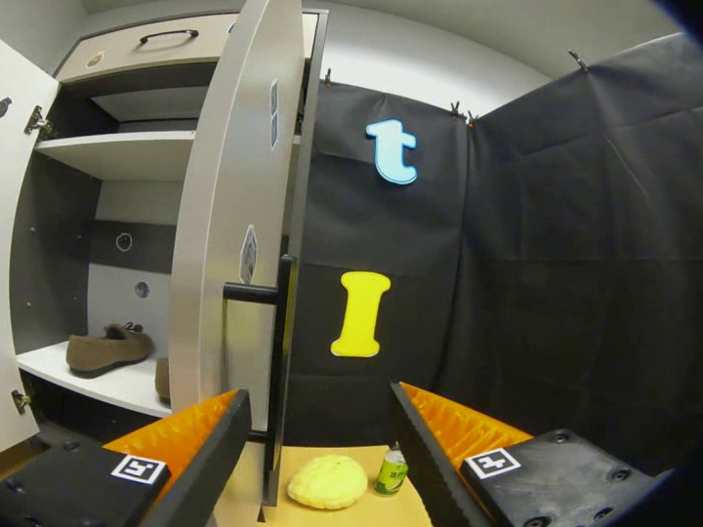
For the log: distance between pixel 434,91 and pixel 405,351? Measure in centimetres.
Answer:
approx 125.8cm
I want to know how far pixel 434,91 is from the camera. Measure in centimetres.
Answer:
About 118.2cm.
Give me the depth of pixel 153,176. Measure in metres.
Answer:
About 0.546m from the camera.
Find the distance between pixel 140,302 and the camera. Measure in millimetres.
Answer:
Its depth is about 592mm.
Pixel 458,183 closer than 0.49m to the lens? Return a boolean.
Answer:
false
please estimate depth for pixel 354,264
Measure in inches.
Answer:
I'd say 40.1in.
